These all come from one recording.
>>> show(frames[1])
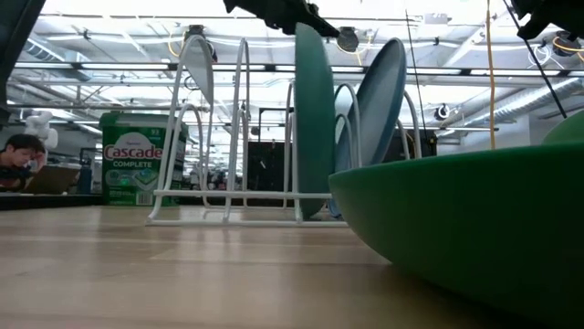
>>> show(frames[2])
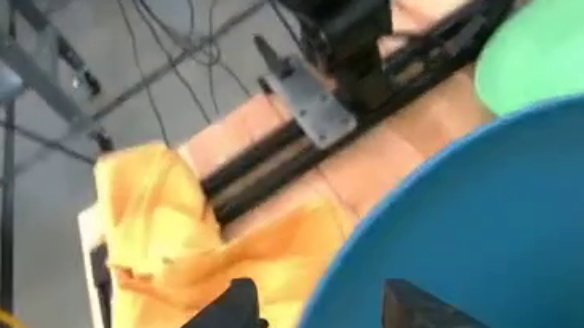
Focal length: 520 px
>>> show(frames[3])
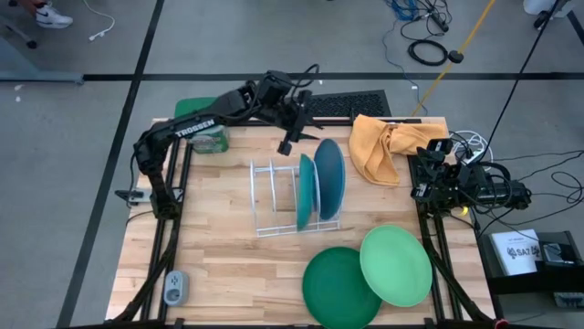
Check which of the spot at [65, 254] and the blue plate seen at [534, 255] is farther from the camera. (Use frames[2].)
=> The spot at [65, 254]
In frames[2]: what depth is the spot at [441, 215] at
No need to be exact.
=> 20 centimeters
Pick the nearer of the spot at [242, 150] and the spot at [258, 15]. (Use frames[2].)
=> The spot at [242, 150]
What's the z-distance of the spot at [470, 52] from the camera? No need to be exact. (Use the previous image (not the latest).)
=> 59 centimeters
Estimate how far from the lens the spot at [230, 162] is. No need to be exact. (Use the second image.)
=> 62 centimeters
